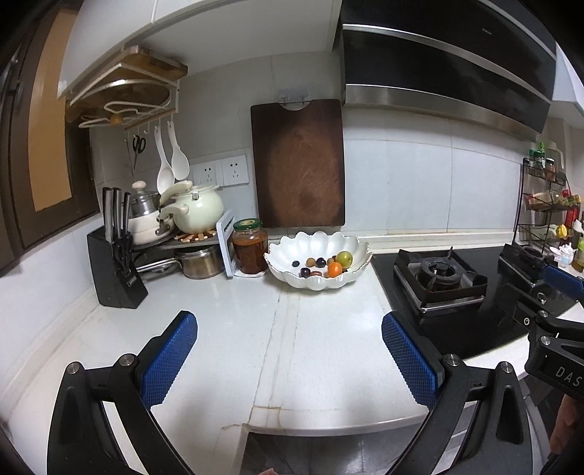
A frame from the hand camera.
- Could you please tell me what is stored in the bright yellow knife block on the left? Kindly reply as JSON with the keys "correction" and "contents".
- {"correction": "The knife block is black, not bright yellow.", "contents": "knives with dark handles"}
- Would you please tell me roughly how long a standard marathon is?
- A standard marathon is about 42.2 kilometres long.
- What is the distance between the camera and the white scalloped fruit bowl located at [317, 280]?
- 47.5 cm
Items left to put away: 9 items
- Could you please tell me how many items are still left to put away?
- 9 items
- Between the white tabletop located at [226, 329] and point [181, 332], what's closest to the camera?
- Point [181, 332]
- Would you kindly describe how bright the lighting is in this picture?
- The scene is brightly lit, with the pale counter and walls clearly visible.
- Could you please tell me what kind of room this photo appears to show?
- A kitchen
